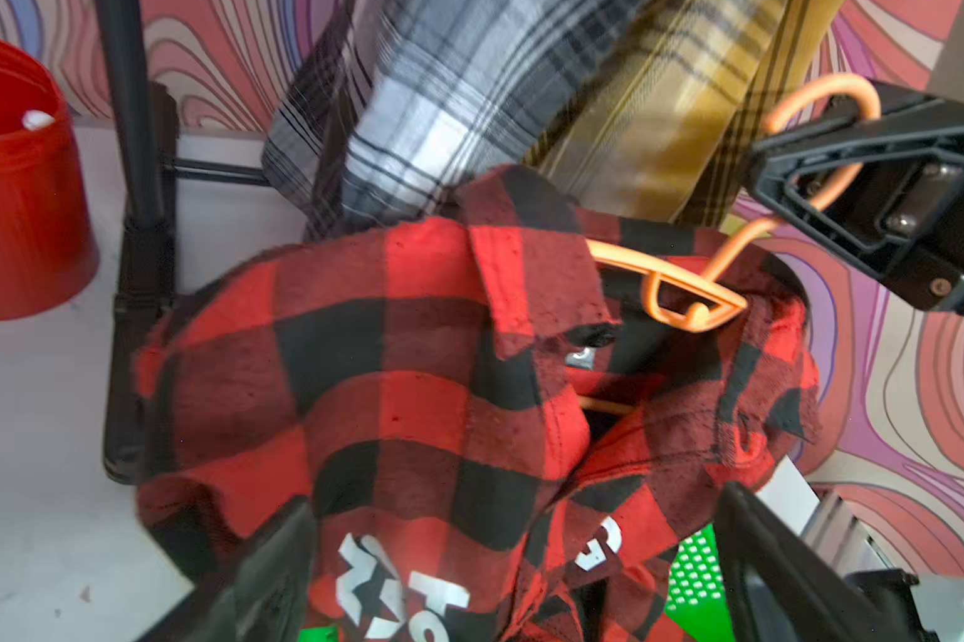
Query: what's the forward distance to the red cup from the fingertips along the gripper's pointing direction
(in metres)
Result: 0.185 m
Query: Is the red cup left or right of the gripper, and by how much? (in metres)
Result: left 0.292 m
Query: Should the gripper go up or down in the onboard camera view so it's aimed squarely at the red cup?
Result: up
